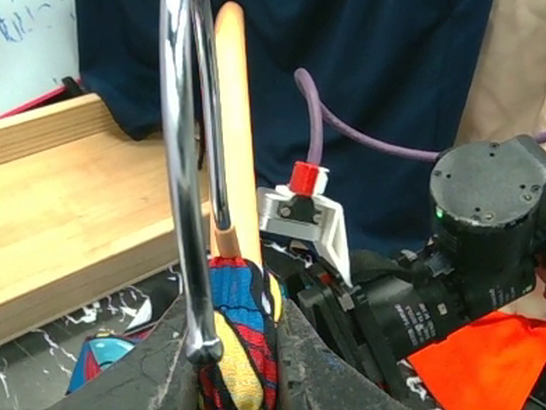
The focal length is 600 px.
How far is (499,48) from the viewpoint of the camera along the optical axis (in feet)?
1.696

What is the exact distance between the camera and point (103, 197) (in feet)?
2.128

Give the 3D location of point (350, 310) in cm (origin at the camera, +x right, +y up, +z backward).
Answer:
(4.4, -6.1, -34.7)

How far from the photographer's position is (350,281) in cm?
36.1

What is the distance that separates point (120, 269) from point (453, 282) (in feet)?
1.023

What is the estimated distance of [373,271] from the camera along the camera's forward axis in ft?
1.247

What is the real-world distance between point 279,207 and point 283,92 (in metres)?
0.295

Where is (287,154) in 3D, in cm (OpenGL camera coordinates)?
(1.4, 5.2, -62.9)

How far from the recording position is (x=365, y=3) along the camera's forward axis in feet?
1.698

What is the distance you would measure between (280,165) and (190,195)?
1.739 feet

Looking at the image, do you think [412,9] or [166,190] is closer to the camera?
[412,9]

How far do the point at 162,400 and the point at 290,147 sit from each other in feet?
1.807

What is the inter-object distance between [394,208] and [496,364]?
173mm

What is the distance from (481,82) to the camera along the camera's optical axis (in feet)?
1.776

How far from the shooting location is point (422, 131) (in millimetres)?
547

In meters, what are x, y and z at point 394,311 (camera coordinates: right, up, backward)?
(0.073, -0.064, -0.362)

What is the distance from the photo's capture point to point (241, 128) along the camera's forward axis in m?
0.155

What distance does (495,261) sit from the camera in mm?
337

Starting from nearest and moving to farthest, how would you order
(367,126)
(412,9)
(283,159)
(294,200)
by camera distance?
(294,200)
(412,9)
(367,126)
(283,159)

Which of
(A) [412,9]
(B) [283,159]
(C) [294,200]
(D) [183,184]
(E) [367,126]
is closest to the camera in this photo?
(D) [183,184]

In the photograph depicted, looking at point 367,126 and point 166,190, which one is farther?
point 166,190

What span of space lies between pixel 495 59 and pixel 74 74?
493 mm

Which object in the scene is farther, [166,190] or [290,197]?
[166,190]
